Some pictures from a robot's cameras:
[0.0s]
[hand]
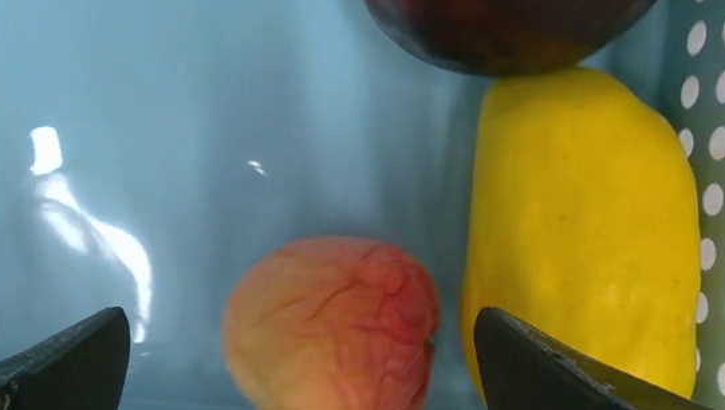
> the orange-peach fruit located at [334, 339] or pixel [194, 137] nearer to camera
orange-peach fruit located at [334, 339]
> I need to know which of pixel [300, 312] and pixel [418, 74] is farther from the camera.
pixel [418, 74]
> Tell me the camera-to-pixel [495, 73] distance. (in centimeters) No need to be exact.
16
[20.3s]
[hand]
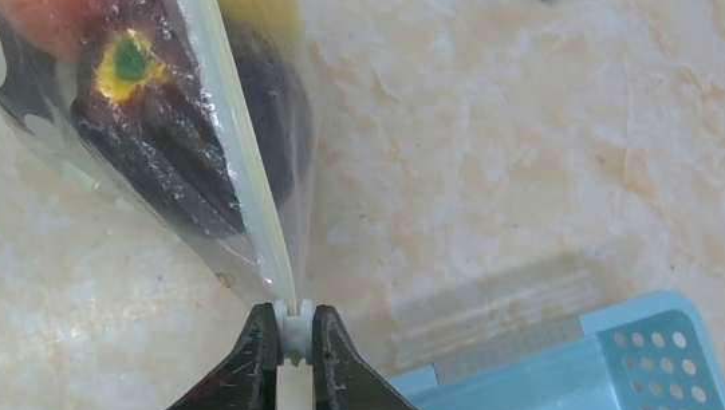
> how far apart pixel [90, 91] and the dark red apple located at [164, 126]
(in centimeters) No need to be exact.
3
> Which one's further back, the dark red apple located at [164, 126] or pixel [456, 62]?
pixel [456, 62]
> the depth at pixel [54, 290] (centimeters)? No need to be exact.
32
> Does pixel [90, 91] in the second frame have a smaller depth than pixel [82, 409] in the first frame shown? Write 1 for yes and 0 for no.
0
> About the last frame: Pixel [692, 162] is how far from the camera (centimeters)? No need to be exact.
43
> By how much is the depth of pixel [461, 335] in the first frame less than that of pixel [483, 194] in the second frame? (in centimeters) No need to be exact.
21
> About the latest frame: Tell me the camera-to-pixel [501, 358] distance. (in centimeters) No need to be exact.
28
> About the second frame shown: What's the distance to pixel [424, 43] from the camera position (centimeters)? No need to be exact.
40
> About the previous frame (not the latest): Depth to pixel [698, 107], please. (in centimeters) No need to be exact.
17
